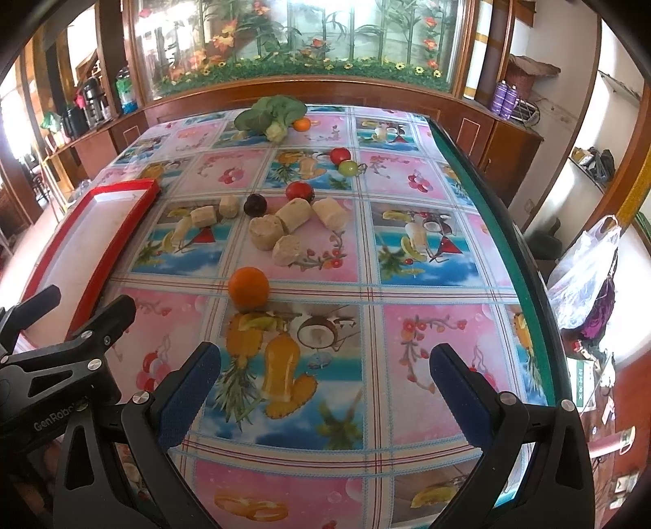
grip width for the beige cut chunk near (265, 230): 34mm
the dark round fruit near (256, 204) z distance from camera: 274mm
